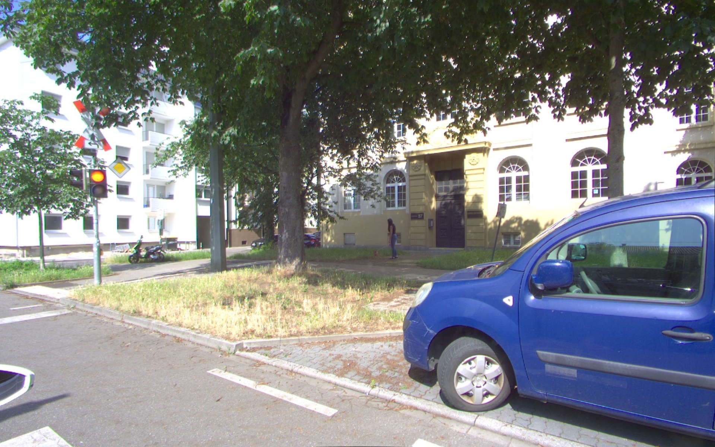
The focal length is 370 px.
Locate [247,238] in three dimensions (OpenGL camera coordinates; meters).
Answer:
(-11.59, -0.87, -38.44)

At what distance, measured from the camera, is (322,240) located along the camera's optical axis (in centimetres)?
2510

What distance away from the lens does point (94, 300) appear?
7.27 m

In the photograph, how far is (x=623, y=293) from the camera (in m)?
3.60

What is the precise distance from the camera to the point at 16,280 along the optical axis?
34.3 ft

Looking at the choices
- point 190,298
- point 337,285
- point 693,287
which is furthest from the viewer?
point 337,285

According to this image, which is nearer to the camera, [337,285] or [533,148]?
[337,285]

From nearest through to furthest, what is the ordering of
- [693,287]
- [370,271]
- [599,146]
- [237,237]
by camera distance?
[693,287] < [370,271] < [599,146] < [237,237]

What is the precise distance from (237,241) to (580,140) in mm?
30893

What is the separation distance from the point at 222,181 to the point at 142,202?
24.6m

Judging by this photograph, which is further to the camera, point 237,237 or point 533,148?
point 237,237

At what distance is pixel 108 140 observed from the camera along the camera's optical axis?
1005cm

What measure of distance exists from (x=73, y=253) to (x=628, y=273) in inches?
1286

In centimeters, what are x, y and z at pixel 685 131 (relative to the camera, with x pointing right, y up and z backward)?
(1761, 510, -1967)

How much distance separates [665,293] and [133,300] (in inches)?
310

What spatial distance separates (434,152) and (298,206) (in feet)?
39.3

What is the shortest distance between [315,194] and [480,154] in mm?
8695

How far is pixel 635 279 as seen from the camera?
11.9 feet

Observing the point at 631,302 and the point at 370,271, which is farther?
the point at 370,271

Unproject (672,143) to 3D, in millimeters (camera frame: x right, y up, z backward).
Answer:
(17112, 4500, -19864)

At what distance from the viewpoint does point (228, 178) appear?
60.3ft

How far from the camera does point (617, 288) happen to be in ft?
12.1

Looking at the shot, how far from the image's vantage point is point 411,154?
20.6 metres
